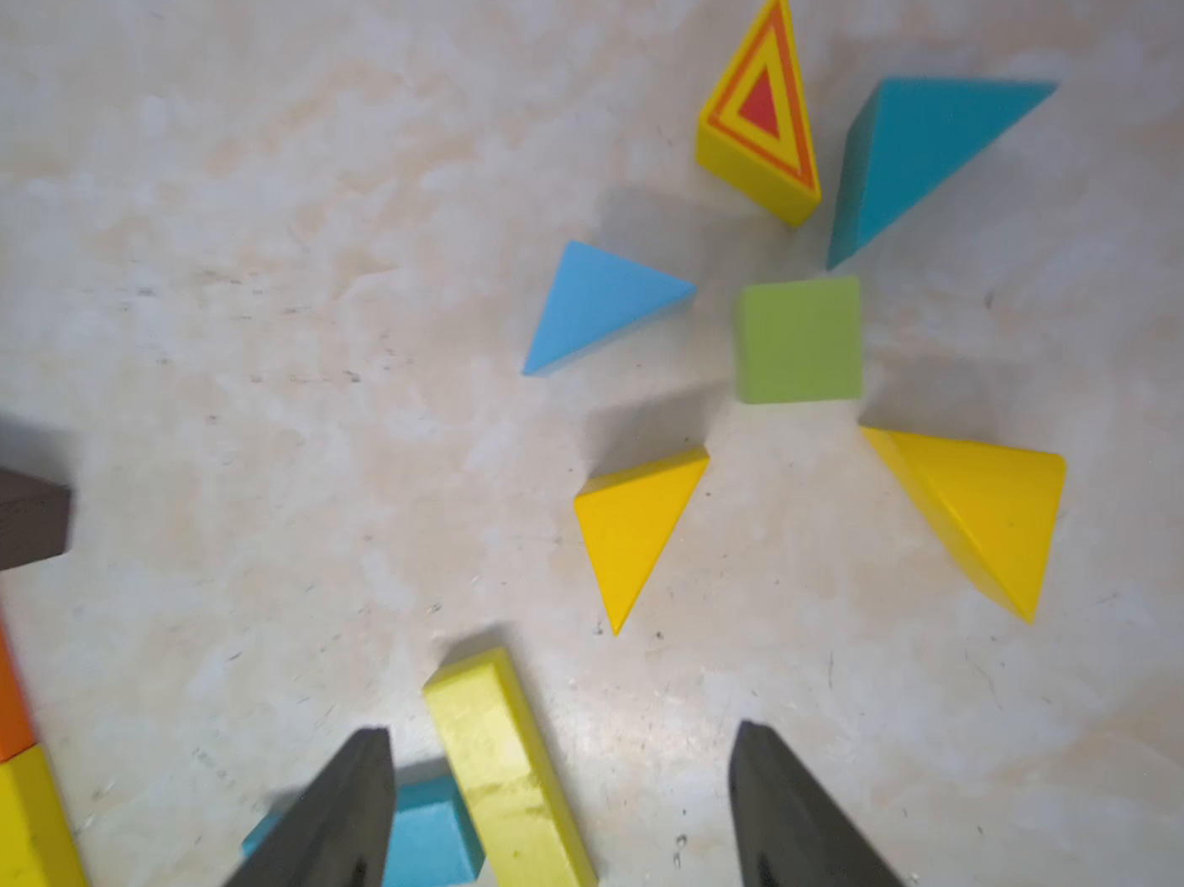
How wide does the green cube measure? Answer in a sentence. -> To fit around the green cube, the fingers should spread 3.1 cm.
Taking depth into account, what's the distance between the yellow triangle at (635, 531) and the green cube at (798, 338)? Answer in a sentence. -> Taking depth into account, the yellow triangle and the green cube are 6.6 cm apart.
